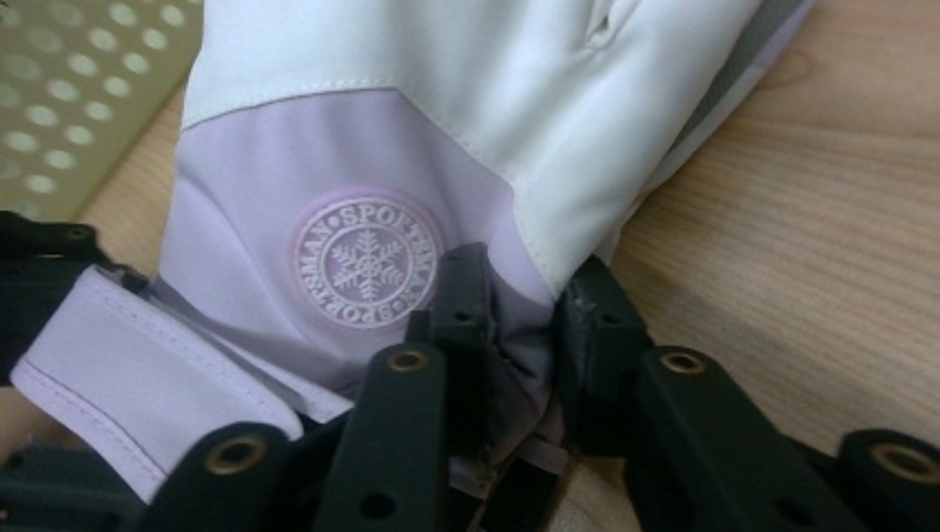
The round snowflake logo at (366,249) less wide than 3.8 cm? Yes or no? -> Yes
